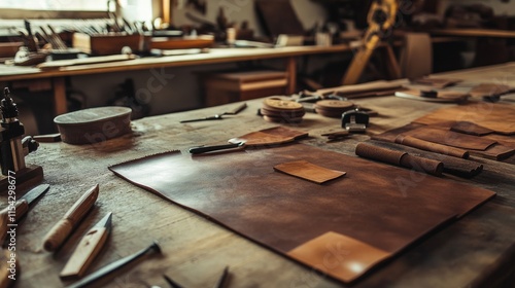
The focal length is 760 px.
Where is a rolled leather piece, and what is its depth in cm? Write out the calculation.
Pixel: (446, 160)
Edge pixels: (367, 141), (480, 172)
Span in the image = √((480 − 367)² + (172 − 141)²) = 117 px
Real span ≈ 19.2 cm
Distance = focal length × real span ÷ span in the image = 760 × 19.2 ÷ 117 = 124.7 cm
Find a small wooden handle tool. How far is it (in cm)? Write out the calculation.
Pixel: (70, 220)
Edge pixels: (45, 249), (98, 187)
Span in the image = √((98 − 45)² + (249 − 187)²) = 82 px
Real span ≈ 11.0 cm
Distance = focal length × real span ÷ span in the image = 760 × 11.0 ÷ 82 = 102.0 cm
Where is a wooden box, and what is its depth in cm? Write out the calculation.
Pixel: (242, 85)
Edge pixels: (205, 90), (286, 80)
Span in the image = √((286 − 205)² + (90 − 80)²) = 82 px
Real span ≈ 32.3 cm
Distance = focal length × real span ÷ span in the image = 760 × 32.3 ÷ 82 = 299.4 cm
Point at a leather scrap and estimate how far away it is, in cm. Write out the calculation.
Pixel: (304, 209)
Edge pixels: (112, 169), (486, 200)
Span in the image = √((486 − 112)² + (200 − 169)²) = 375 px
Real span ≈ 55.8 cm
Distance = focal length × real span ÷ span in the image = 760 × 55.8 ÷ 375 = 113.1 cm
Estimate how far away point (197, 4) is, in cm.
336.1
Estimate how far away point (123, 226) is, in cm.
104.7
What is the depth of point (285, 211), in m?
1.08
